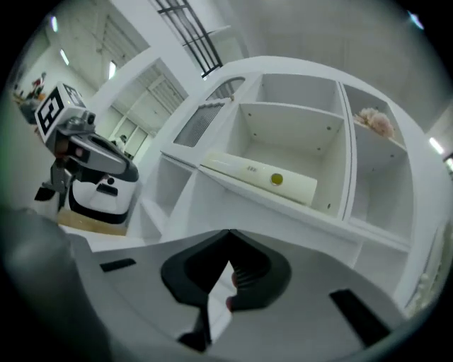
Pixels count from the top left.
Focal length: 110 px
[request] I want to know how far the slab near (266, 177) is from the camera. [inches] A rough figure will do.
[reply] Maybe 9 in.
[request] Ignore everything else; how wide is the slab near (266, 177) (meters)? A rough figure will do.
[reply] Probably around 0.06 m.
